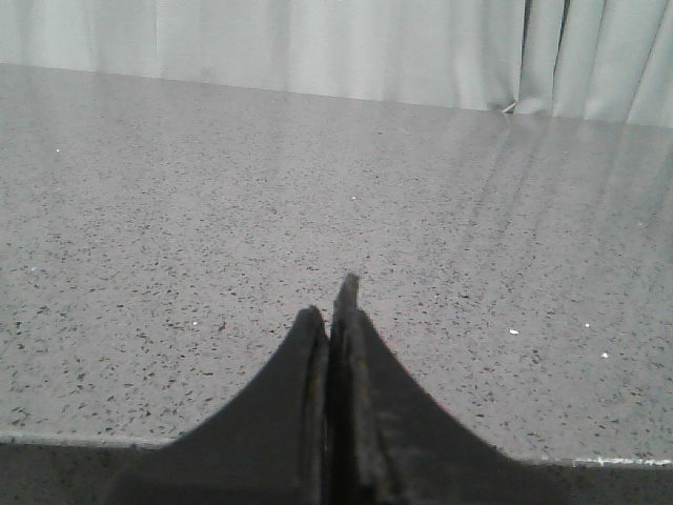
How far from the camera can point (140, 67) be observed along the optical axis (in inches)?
29.24

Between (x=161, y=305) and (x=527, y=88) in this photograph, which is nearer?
(x=161, y=305)

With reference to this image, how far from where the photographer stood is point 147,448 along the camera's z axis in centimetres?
18.1

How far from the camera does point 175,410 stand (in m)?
0.198

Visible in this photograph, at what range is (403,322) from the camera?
0.868ft

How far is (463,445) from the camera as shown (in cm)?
6.4

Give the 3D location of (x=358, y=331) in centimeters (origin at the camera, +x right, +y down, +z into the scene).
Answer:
(0.4, 2.0, 9.8)

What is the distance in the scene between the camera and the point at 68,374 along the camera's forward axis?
0.687 ft

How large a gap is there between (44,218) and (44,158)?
11.7cm

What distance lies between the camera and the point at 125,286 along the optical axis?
0.884ft

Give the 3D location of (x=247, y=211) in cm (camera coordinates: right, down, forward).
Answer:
(-6.4, -1.2, 36.8)

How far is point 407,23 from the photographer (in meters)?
0.730

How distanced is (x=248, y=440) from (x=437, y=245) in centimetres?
29.9

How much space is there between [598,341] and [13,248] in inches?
12.62

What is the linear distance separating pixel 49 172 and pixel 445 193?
317 millimetres

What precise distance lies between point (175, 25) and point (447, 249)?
0.560m

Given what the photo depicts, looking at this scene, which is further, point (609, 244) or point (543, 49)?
point (543, 49)

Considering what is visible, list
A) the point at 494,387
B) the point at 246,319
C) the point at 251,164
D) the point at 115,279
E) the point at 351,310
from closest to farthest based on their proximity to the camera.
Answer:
1. the point at 351,310
2. the point at 494,387
3. the point at 246,319
4. the point at 115,279
5. the point at 251,164

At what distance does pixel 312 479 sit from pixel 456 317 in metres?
0.219

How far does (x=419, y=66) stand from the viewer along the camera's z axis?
2.488 ft

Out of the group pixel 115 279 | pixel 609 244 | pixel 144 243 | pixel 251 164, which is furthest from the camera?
pixel 251 164

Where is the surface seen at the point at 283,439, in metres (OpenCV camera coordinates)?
(-0.007, 0.025, 0.063)

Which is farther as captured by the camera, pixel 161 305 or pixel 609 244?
pixel 609 244
